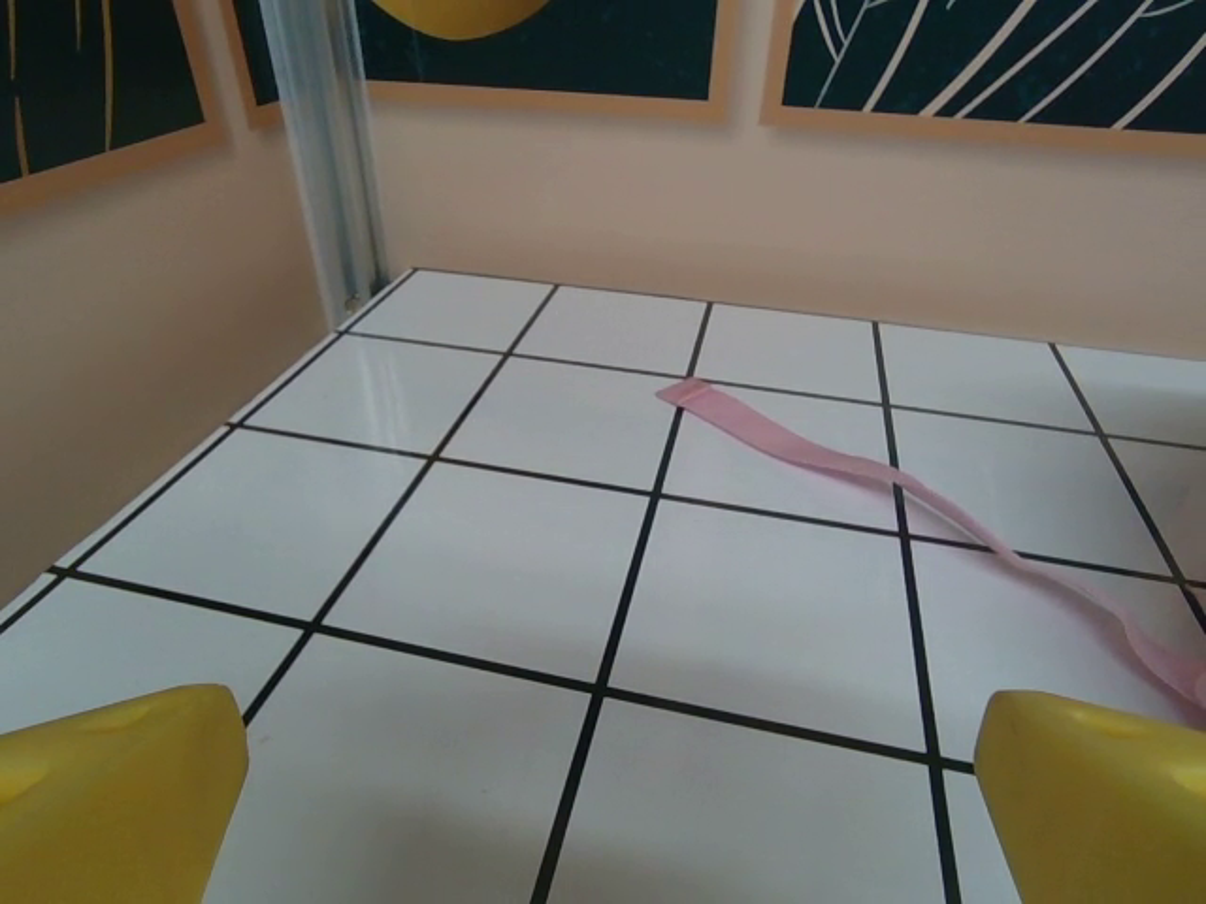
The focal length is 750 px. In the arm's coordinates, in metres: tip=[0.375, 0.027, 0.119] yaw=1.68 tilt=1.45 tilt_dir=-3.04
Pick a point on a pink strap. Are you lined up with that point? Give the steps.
Pink strap: at (907, 481)
Spot straight below the gripper: below the picture
Offset right in the picture ≈ 0.133 m
Offset up in the picture ≈ 0.200 m
Picture right, in the arm's axes = (cos(yaw), sin(yaw)) = (cos(1.68), sin(1.68)) = (-0.109, 0.994)
Picture up, in the arm's axes = (-sin(yaw), cos(yaw)) = (-0.994, -0.109)
Move = offset right * picture right + offset up * picture up = 0.133 * (-0.109, 0.994) + 0.200 * (-0.994, -0.109) = (-0.213, 0.110) m
Target = tip + move = (0.375, 0.027) + (-0.213, 0.110) = (0.162, 0.137) m
Length of the move = sqrt((-0.213)^2 + 0.110^2) = 0.240 m
Lined up (within 0.02 m)? 0.240 >= 0.02, so no
